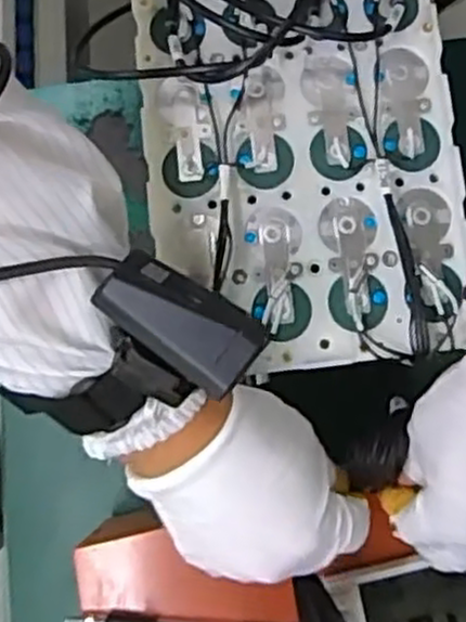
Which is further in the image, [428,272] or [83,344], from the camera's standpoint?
[428,272]

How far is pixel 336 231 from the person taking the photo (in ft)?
1.447

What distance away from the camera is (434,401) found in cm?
40.5

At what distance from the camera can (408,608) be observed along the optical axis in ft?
1.489

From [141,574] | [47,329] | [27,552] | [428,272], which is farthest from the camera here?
[27,552]

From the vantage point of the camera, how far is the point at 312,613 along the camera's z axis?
0.433 meters

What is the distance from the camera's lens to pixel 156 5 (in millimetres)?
445

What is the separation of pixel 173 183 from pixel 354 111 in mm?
112

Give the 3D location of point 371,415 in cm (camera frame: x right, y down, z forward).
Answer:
(8.3, 6.0, 48.2)

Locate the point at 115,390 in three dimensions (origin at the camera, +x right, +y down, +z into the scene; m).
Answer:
(-0.050, 0.032, 0.360)

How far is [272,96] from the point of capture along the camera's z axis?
1.456 feet

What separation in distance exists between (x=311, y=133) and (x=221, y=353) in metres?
0.165

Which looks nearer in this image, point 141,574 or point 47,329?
point 47,329

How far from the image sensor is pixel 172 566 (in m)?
0.510

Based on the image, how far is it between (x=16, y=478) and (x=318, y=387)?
250mm

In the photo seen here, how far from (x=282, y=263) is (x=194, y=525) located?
5.48 inches

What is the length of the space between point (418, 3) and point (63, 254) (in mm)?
253

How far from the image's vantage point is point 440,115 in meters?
0.433

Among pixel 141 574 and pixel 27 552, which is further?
pixel 27 552

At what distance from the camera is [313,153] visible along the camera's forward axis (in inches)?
17.36

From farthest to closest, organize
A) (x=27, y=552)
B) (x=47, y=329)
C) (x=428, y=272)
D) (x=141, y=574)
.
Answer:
(x=27, y=552) > (x=141, y=574) > (x=428, y=272) > (x=47, y=329)

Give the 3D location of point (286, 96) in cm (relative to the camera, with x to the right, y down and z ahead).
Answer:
(3.1, -12.4, 44.3)

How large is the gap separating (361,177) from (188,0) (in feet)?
0.483
